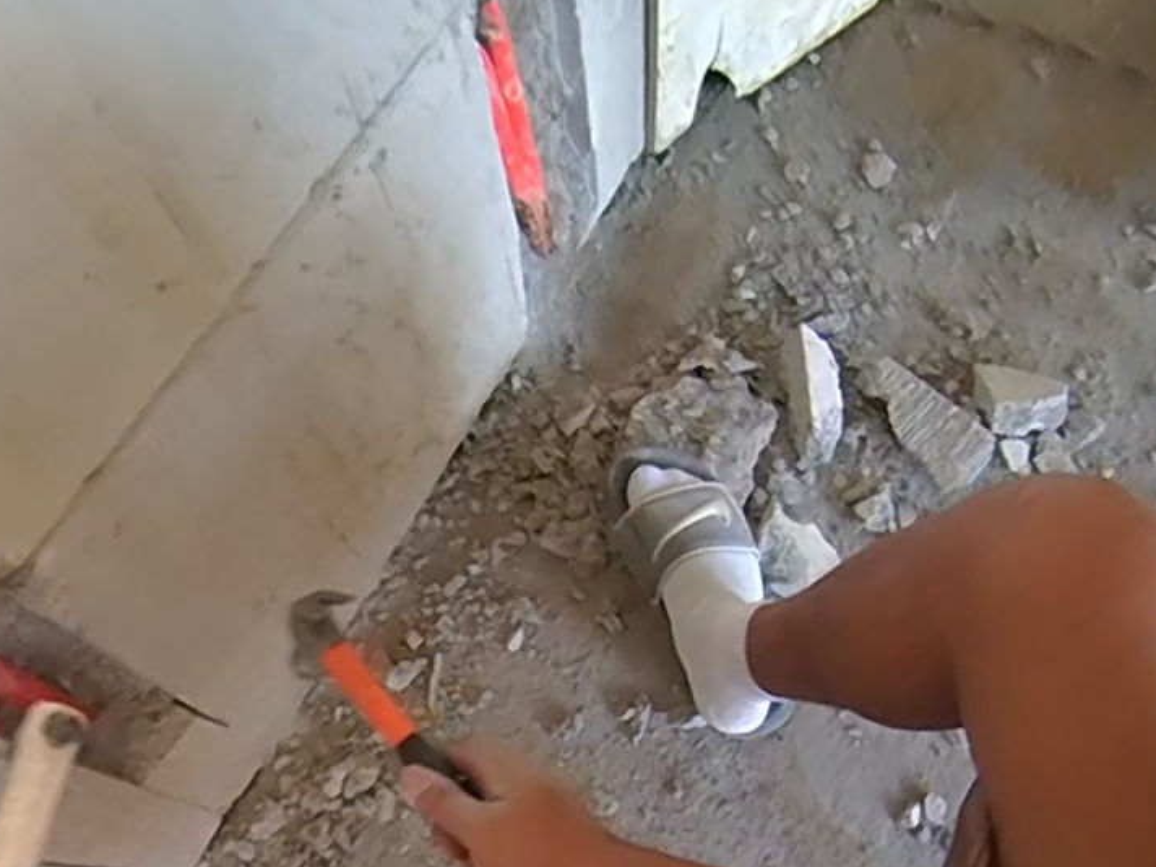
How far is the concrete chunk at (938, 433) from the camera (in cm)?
89.4
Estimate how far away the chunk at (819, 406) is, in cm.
91.0
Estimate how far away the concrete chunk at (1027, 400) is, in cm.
90.4
